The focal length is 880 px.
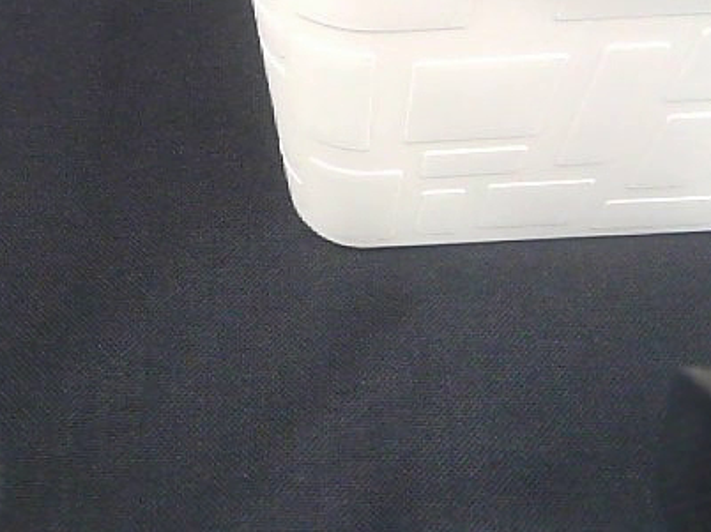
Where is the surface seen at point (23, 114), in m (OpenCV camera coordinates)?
(-0.160, -0.073, 0.419)

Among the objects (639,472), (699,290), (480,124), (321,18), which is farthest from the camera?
(699,290)

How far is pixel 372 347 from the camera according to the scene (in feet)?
1.21

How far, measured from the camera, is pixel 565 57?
279 mm

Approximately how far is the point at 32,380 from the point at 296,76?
166 millimetres

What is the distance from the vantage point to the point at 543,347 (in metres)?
0.38

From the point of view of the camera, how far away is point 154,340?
365 millimetres

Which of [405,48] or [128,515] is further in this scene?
[128,515]

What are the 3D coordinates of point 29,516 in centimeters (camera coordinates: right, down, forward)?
(-11.9, 9.1, 32.8)

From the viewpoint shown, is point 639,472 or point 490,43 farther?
point 639,472

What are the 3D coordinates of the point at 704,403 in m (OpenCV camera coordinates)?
(0.038, 0.015, 0.101)

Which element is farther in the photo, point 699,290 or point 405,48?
point 699,290

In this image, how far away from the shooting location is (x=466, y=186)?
35.1 centimetres

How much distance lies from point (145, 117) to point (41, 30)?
0.08 meters

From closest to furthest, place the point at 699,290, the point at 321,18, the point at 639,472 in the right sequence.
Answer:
the point at 321,18 < the point at 639,472 < the point at 699,290

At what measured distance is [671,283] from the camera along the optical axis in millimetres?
394

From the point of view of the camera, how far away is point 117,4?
1.501 ft

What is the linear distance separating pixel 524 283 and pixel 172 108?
0.613 feet

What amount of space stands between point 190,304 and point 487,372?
127mm

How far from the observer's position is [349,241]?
38.9 cm

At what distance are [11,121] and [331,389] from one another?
20.3cm

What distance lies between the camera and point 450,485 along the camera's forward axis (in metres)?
0.34

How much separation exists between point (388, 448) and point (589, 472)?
77mm
